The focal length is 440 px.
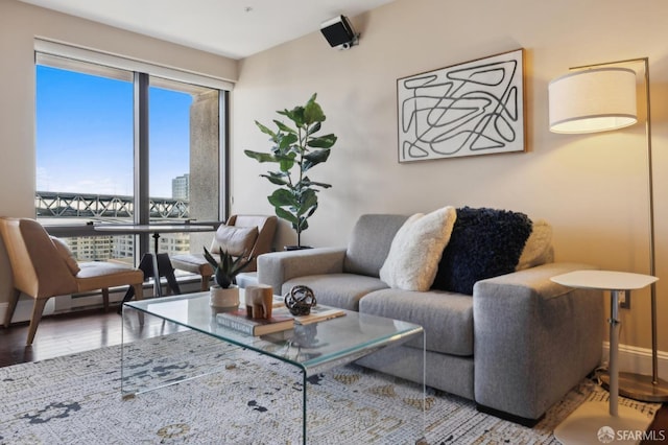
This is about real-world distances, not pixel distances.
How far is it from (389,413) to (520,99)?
2.00 meters

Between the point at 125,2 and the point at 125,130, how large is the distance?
4.03 feet

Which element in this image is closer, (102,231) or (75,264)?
(75,264)

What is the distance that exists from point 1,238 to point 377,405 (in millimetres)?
3244

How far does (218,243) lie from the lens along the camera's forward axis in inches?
166

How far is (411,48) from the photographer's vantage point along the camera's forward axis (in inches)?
129

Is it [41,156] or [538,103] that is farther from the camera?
[41,156]

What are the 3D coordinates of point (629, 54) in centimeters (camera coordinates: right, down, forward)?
(157, -89, 234)

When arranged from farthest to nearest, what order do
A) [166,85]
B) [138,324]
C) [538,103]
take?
[166,85] > [538,103] > [138,324]

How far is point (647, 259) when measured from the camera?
230 cm

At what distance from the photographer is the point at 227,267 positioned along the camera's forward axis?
2043 millimetres

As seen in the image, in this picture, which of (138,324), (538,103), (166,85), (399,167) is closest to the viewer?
(138,324)

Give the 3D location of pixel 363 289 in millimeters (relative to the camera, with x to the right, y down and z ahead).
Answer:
(166, 376, 2455)

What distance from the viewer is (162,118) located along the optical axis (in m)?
4.58

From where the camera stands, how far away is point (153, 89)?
14.8 feet

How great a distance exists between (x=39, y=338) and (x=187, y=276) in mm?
1720

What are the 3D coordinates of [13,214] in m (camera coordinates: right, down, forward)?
(-2.53, -0.06, 3.47)

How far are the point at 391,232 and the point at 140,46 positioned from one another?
3.04m

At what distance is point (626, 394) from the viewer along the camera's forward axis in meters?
2.07

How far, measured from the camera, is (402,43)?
3.34 metres

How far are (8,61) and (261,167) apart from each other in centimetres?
224

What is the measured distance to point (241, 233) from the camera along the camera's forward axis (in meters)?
4.11

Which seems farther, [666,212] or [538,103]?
[538,103]
